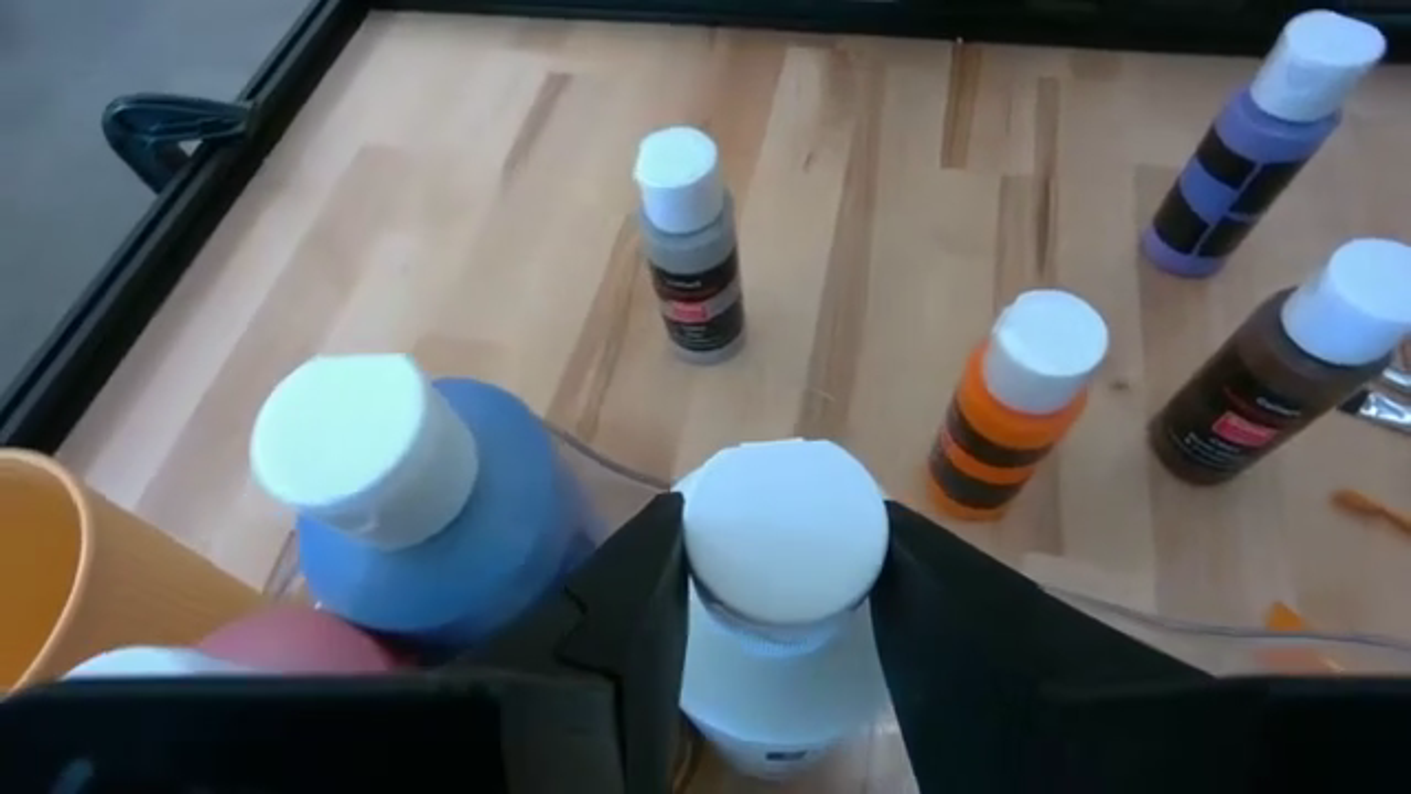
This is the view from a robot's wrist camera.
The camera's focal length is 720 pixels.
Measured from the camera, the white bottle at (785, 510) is 9cm away.
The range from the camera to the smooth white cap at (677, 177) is 22cm.
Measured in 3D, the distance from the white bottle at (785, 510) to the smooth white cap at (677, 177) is 15cm.
